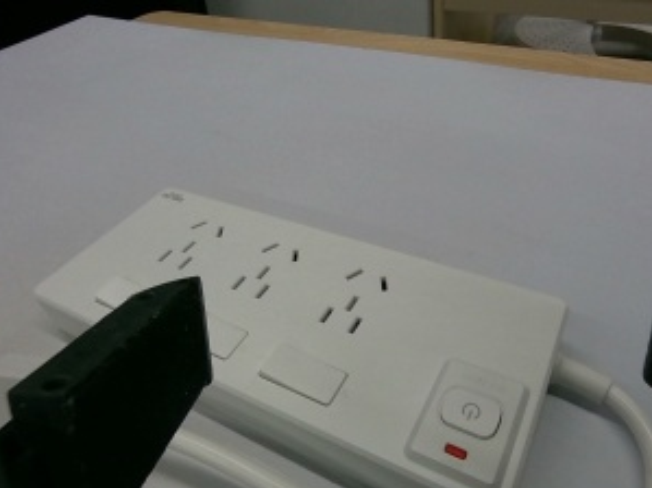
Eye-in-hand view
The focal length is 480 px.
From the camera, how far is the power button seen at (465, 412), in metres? Maybe 0.148 metres.
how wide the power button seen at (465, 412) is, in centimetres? Close to 1.3 centimetres.
